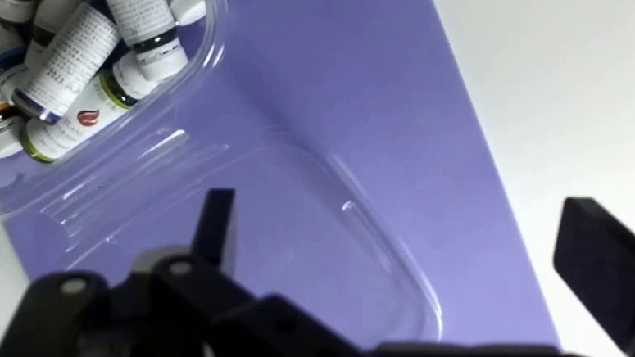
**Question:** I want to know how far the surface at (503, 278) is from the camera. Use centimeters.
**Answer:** The camera is 29.5 centimeters from the surface at (503, 278).

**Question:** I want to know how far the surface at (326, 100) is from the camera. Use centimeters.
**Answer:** The camera is 29.1 centimeters from the surface at (326, 100).

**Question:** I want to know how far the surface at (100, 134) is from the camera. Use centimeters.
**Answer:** The camera is 31.0 centimeters from the surface at (100, 134).

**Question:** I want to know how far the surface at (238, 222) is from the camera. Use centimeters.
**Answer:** The camera is 31.4 centimeters from the surface at (238, 222).

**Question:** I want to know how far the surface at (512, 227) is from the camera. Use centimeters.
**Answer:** The camera is 28.9 centimeters from the surface at (512, 227).

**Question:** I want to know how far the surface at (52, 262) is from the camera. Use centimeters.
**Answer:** The camera is 34.1 centimeters from the surface at (52, 262).

